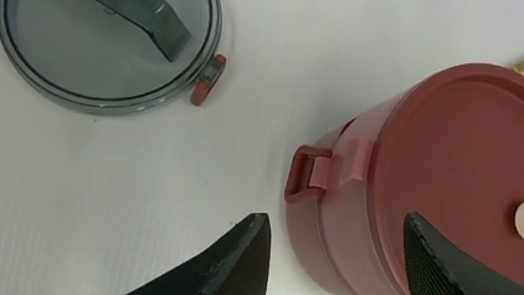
1. Looking down the gripper's axis, how far ahead of the tips is the lid at column 479, row 154?
(1) 5 cm
(2) 9 cm
2
2. Would you need to slide right to line up with the lid at column 479, row 154?
(1) No
(2) Yes
2
